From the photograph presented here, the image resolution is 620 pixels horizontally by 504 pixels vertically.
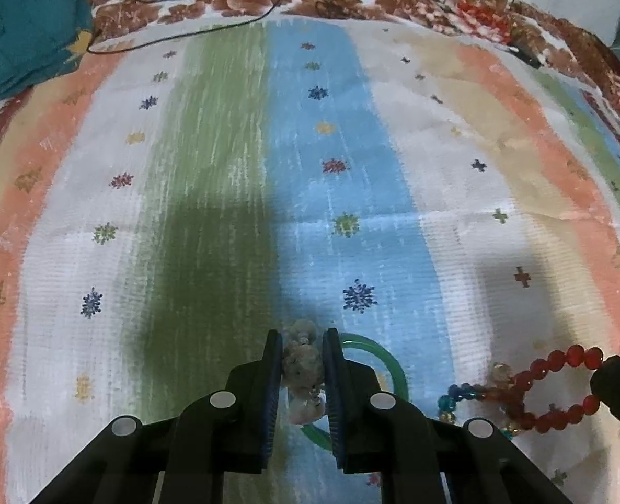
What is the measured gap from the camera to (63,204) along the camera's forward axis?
225mm

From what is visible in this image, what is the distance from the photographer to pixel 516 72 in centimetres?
43.1

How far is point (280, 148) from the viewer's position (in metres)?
0.273

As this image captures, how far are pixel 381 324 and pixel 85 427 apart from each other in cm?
20.8

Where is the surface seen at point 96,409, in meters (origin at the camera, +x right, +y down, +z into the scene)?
(-0.135, 0.099, 0.152)

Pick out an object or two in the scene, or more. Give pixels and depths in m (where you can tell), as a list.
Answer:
- pale pinkish-grey bead bracelet (304,367)
- striped cloth (213,153): 0.265 m
- smooth green bangle (393,373)

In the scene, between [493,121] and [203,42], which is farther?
[203,42]

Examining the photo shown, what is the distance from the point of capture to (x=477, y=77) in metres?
0.389

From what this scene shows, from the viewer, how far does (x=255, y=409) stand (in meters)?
0.072

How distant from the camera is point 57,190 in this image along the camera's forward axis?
233 millimetres

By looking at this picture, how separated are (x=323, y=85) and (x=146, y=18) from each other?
419 millimetres

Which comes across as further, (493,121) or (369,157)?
(493,121)

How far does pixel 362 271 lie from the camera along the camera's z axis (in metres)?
0.220

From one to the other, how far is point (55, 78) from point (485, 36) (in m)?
0.822

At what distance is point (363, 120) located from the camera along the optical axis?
300 mm

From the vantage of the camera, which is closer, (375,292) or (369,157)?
(375,292)

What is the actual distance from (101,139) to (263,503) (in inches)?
13.67

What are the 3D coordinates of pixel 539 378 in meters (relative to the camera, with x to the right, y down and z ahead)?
(0.175, 0.093, 0.184)
